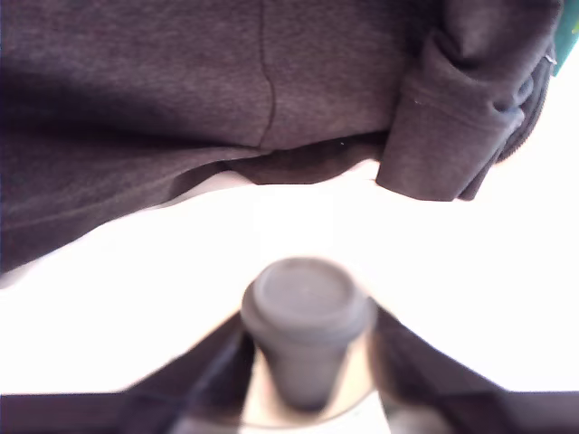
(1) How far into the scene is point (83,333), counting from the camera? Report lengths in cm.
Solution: That's 23 centimetres.
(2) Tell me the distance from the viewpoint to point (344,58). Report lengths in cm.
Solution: I'd say 29 centimetres.
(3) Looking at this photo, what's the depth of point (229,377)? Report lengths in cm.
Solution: Somewhere near 10 centimetres.
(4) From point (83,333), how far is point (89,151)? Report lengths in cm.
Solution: 11 centimetres
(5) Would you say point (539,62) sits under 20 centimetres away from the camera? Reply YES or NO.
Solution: NO.
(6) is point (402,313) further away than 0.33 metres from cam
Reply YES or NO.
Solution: NO.
